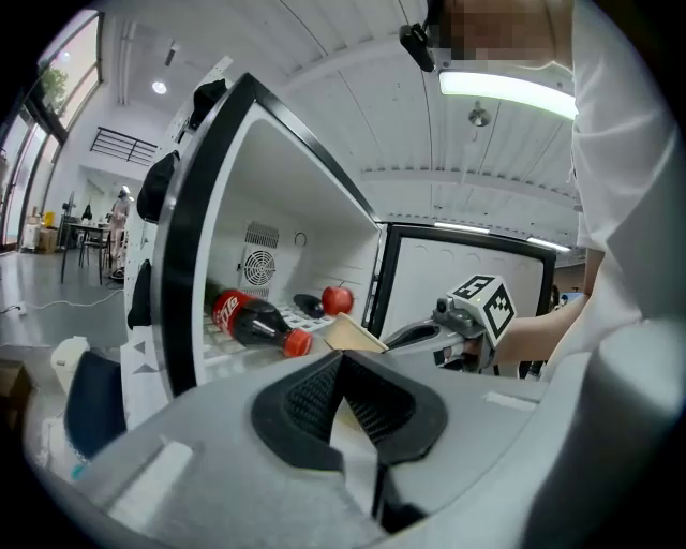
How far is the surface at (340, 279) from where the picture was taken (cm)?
Approx. 45.3cm

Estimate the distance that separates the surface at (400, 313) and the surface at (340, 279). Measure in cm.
Approx. 18.5cm

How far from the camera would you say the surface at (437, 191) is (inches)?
Approx. 103.9in

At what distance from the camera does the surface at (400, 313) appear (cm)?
Approx. 37.3cm

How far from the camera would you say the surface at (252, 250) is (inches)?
Approx. 13.0in

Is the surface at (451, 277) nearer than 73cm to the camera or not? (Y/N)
Y

